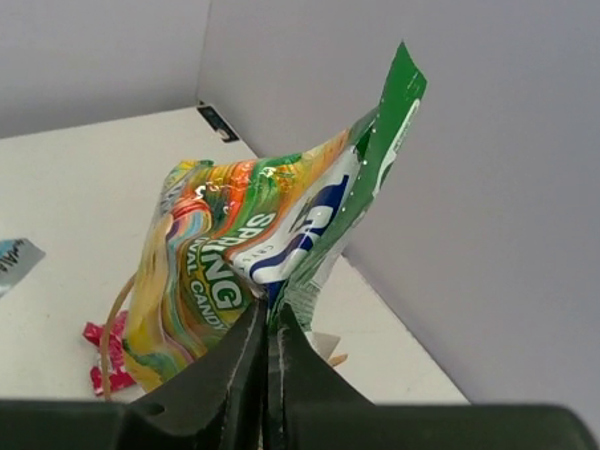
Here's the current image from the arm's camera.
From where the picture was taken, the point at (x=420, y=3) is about 64 centimeters away.
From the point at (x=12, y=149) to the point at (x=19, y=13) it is 20 centimeters.
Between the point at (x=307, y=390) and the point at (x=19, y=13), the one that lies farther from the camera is the point at (x=19, y=13).
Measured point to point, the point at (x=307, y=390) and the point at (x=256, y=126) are 89 centimeters apart.
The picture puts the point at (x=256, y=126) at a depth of 95 centimeters.
